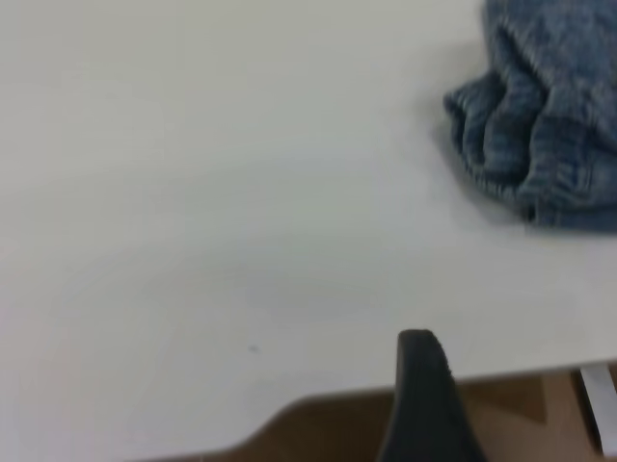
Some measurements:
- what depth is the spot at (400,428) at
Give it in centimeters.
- About 8.9 centimeters.
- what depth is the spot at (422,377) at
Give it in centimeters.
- About 10.4 centimeters.
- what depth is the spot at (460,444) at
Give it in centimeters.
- About 8.4 centimeters.
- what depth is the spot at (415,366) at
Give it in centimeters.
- About 10.8 centimeters.
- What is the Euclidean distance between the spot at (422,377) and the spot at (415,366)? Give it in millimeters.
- About 4 millimeters.
